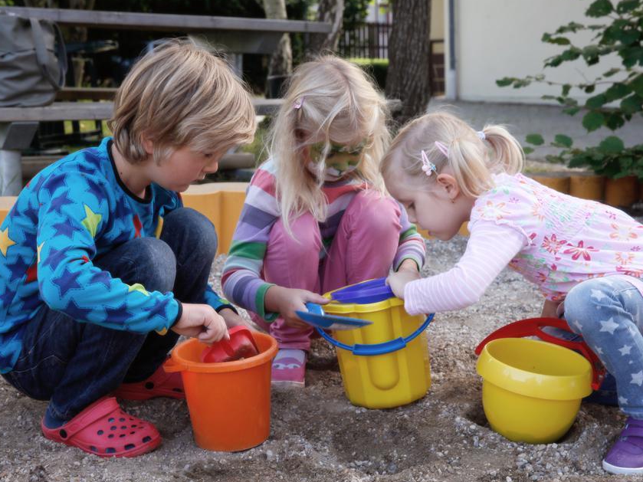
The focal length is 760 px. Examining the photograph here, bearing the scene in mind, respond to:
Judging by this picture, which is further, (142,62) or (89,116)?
(89,116)

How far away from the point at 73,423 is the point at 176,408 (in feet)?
0.96

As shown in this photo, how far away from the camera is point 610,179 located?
360cm

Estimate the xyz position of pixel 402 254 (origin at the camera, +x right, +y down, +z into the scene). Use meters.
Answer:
(0.23, 0.04, 2.12)

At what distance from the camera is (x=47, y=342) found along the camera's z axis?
5.35ft

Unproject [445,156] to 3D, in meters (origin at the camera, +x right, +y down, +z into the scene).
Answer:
(0.28, -0.19, 1.68)

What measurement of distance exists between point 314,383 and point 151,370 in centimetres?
43

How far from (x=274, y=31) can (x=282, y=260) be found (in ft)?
8.84

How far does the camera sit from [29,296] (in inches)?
65.8

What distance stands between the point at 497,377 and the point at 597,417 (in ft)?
1.13

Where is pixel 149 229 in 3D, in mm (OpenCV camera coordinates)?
(-406, -27, 1821)

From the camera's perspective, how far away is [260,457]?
165 centimetres

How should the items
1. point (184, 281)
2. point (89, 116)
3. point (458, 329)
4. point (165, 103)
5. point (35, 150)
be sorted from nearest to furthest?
point (165, 103) < point (184, 281) < point (458, 329) < point (89, 116) < point (35, 150)

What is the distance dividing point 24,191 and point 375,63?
12921 mm

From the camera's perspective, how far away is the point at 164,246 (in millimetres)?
1663

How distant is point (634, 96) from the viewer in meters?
3.29

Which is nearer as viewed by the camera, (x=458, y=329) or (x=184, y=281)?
(x=184, y=281)

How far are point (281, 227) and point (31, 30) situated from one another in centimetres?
218

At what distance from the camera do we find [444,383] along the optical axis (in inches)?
78.2

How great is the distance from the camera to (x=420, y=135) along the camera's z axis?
1728 mm

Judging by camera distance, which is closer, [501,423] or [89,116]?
[501,423]

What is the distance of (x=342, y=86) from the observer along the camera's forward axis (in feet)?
6.21

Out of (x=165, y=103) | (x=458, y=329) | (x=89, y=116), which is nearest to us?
(x=165, y=103)
